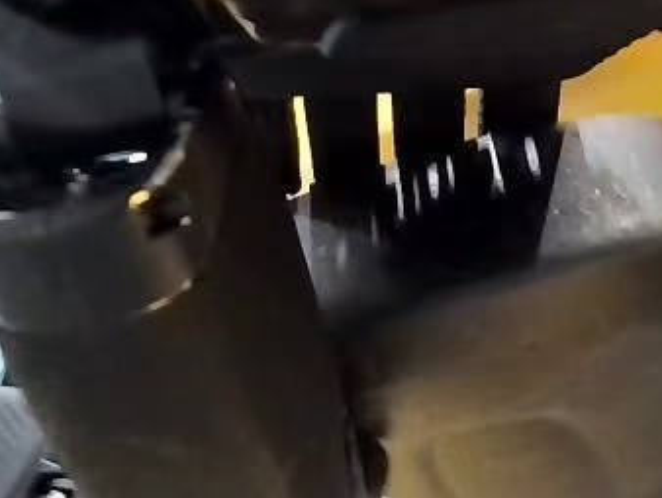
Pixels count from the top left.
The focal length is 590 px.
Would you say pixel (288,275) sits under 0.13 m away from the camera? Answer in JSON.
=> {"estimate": true}
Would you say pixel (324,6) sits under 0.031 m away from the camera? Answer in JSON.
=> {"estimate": false}
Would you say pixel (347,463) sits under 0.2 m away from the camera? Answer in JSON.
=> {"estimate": true}
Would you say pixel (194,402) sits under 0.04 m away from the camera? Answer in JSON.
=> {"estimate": false}
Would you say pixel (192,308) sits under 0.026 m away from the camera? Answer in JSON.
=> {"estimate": false}
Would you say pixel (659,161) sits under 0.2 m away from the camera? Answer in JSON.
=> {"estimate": true}
